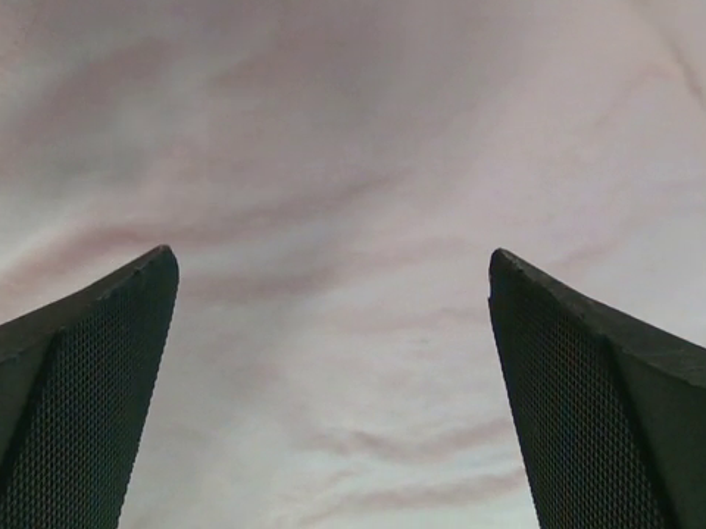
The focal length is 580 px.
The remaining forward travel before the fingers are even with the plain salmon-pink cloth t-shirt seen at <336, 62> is 2.1 inches.
